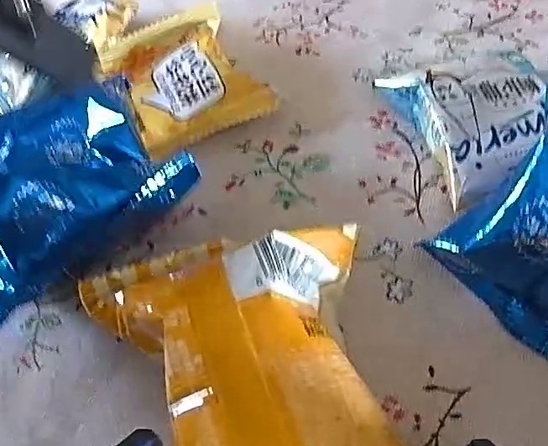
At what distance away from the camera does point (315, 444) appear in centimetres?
11.2

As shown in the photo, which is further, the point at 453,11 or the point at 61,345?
the point at 453,11

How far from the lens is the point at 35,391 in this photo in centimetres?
19.3

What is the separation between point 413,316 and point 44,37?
136 mm

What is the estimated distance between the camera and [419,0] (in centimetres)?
30.1

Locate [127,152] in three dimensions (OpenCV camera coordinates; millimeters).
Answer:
(-48, -24, 199)

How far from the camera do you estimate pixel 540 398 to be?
0.555 feet

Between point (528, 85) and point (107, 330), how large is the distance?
7.15 inches

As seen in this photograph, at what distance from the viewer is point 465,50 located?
272 mm

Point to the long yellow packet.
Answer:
(287, 422)

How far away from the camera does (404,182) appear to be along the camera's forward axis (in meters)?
0.225

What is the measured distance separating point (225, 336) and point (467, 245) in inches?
3.32

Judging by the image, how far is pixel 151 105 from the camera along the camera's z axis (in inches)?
9.80

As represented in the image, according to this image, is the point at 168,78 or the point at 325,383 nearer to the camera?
the point at 325,383

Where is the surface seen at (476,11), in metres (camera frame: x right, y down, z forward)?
(0.100, -0.109, 0.292)

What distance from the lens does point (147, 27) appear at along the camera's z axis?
282 millimetres

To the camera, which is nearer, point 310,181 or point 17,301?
point 17,301
